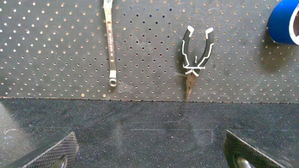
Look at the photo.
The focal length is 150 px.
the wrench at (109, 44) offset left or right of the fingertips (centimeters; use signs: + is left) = 9
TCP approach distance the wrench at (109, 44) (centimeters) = 24
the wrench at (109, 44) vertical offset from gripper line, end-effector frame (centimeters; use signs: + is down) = -1
